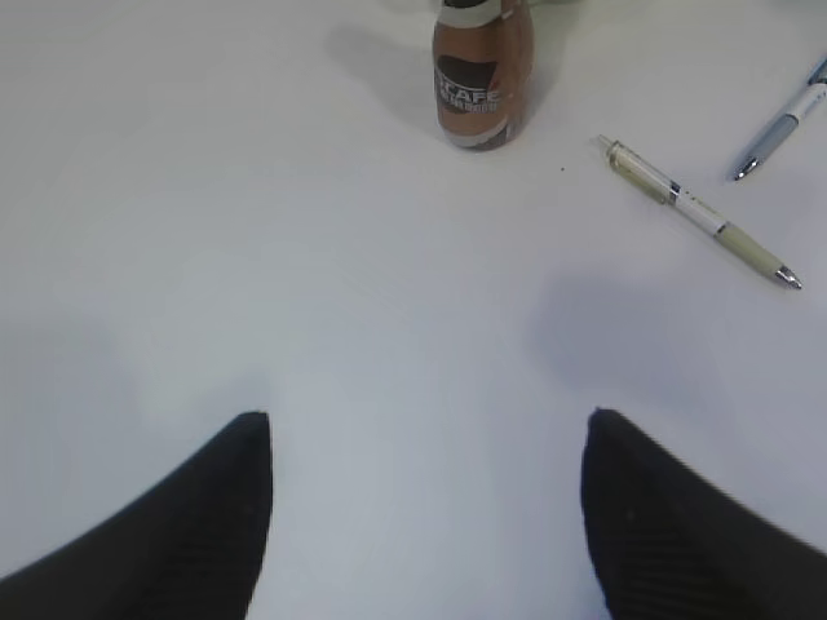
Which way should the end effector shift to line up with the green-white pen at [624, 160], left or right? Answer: Right, that's it.
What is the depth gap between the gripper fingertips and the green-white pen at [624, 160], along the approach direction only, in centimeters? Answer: Around 30.6 cm forward.
